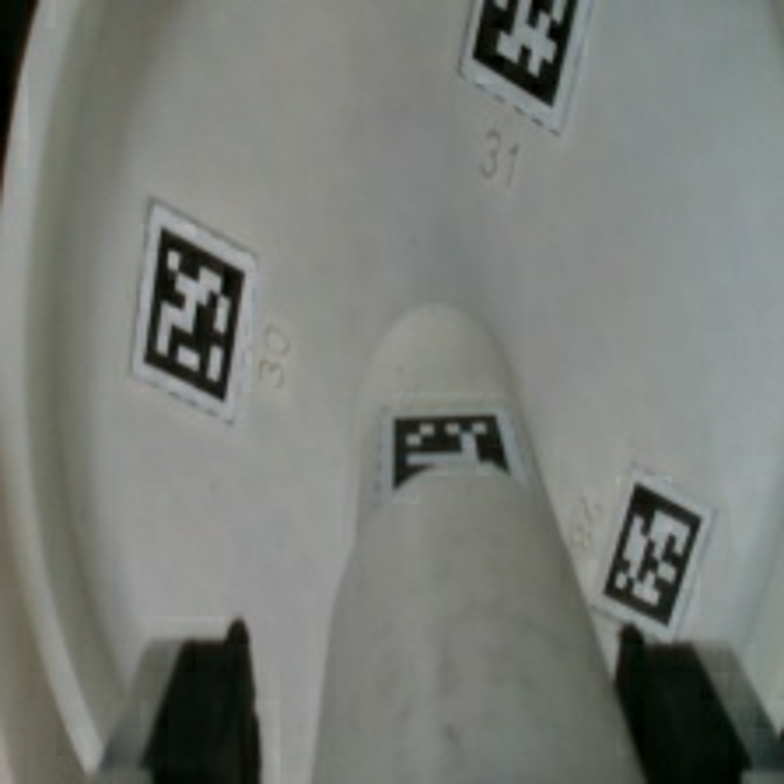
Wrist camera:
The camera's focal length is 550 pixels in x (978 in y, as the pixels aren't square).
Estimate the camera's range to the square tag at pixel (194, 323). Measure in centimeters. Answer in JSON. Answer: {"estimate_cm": 13.7}
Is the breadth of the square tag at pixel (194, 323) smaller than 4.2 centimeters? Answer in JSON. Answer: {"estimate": true}
